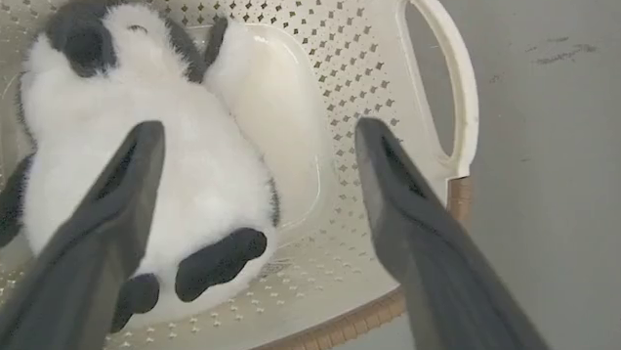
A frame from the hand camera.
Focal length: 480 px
From where the picture was taken, the point at (344, 93) is about 36 cm away.
Relative to the camera, the point at (183, 287) sits at a depth of 25 cm.
Looking at the point at (393, 105) and the point at (55, 155), the camera sits closer to the point at (55, 155).
Of the point at (154, 50) and the point at (338, 339), the one farther from the camera is the point at (154, 50).
